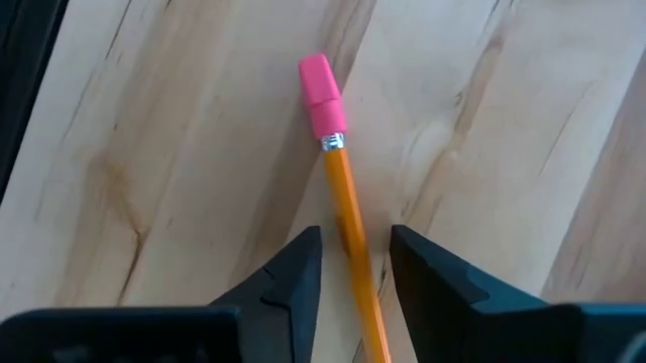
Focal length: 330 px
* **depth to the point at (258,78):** 0.099 meters
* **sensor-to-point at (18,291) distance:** 0.106 meters
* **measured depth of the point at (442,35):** 0.098 meters
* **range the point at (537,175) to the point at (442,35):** 0.052 meters
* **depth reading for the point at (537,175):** 0.102 meters
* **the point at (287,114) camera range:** 0.100 meters
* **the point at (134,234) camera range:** 0.104 meters
